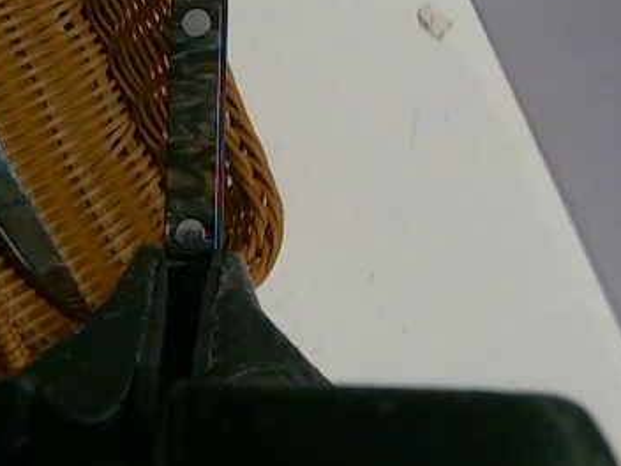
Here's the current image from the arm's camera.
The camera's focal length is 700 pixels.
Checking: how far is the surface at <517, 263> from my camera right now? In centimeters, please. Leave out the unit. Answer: 48.8
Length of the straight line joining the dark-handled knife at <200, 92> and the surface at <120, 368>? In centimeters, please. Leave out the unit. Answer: 6.7
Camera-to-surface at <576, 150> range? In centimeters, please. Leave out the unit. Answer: 51.0
